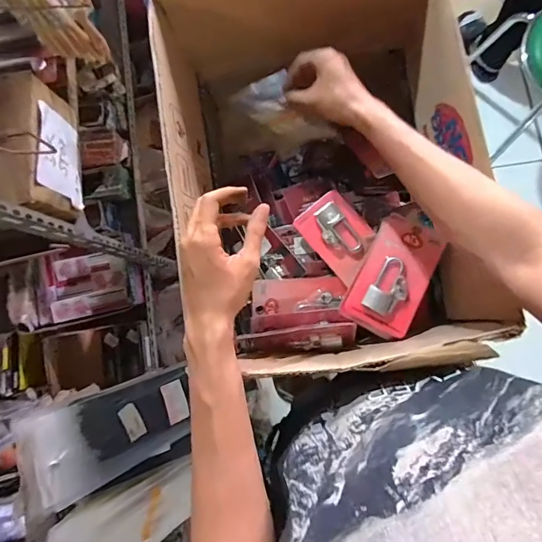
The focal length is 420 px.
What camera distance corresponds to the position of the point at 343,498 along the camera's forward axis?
302 millimetres

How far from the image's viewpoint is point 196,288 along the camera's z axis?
39.9 cm

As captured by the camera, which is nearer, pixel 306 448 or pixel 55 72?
pixel 306 448

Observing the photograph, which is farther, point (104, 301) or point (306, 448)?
point (104, 301)

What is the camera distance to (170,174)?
458 millimetres

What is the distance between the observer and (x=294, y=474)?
14.65 inches

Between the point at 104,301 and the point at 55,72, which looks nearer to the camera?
the point at 55,72

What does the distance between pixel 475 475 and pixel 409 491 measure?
0.043 metres

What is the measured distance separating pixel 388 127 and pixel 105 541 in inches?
22.76

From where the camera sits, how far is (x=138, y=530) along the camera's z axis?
0.588m

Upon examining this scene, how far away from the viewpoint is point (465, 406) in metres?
0.331

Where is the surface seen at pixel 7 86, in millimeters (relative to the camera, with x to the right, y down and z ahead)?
(-393, -280, 645)

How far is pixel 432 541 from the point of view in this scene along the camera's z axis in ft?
0.751

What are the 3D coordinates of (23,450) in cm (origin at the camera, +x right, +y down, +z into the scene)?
(-26.5, 19.0, 50.3)

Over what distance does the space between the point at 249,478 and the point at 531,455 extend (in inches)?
9.47

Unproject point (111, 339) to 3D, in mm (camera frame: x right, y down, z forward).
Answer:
(-349, 146, 987)

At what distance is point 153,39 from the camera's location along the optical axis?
0.463 m

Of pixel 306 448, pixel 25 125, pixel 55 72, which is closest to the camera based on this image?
pixel 306 448

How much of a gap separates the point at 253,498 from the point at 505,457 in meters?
0.225

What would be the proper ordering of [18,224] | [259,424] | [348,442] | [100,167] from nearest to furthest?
[348,442], [18,224], [100,167], [259,424]

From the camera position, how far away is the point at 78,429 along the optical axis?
0.539 m

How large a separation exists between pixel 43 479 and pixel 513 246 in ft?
1.731

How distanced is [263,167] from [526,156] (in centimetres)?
124.8
